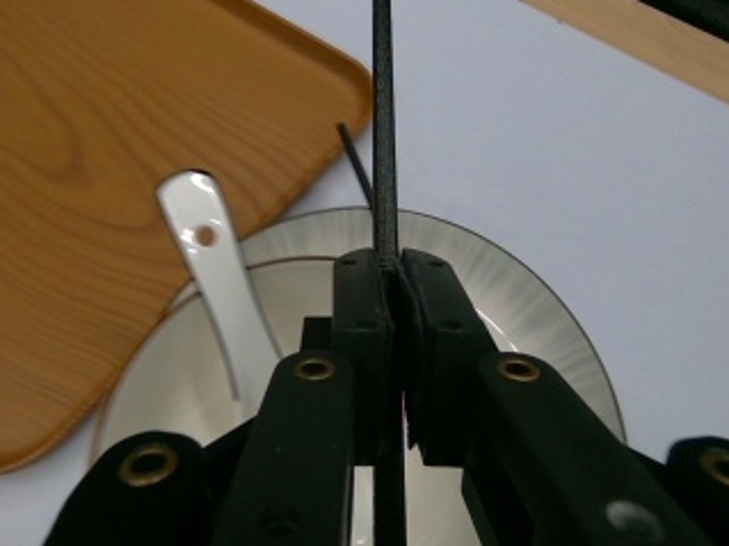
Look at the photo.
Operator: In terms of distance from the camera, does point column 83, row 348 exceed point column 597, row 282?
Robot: no
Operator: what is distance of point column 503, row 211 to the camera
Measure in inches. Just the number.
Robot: 10.2
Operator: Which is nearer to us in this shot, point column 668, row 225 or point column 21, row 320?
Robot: point column 21, row 320
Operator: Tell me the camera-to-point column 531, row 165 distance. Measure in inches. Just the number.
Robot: 10.8
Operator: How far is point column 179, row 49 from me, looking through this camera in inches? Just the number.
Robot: 11.1
